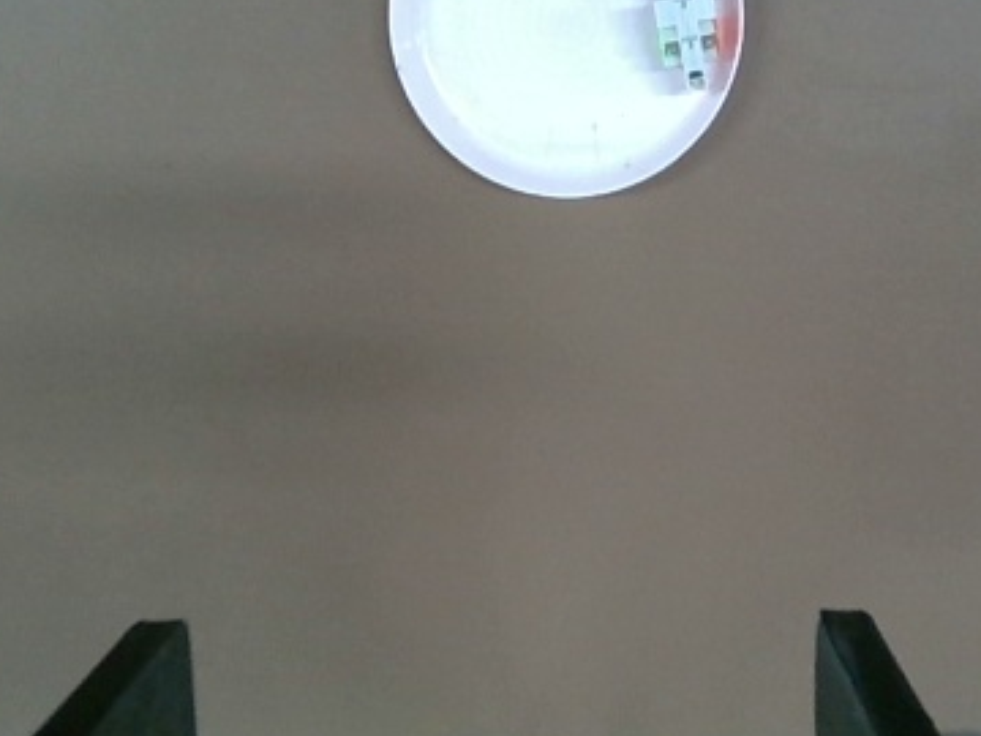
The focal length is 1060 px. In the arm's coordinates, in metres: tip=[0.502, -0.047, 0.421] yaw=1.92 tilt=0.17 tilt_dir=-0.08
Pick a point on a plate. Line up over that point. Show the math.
Plate: pixel (535, 77)
Where the gripper would land: (613, 165)
Gap right in the picture ≈ -0.042 m
Gap up in the picture ≈ 0.047 m
Picture right, in the arm's axes = (cos(yaw), sin(yaw)) = (cos(1.92), sin(1.92)) = (-0.342, 0.940)
Picture up, in the arm's axes = (-sin(yaw), cos(yaw)) = (-0.940, -0.342)
Move = gap right * picture right + gap up * picture up = -0.042 * (-0.342, 0.940) + 0.047 * (-0.940, -0.342) = (-0.030, -0.056) m
Target = tip + move = (0.502, -0.047) + (-0.030, -0.056) = (0.472, -0.103) m
Distance to move = sqrt((-0.030)^2 + (-0.056)^2) = 0.064 m
Lined up to begin with (within 0.02 m)? 0.064 >= 0.02, so no
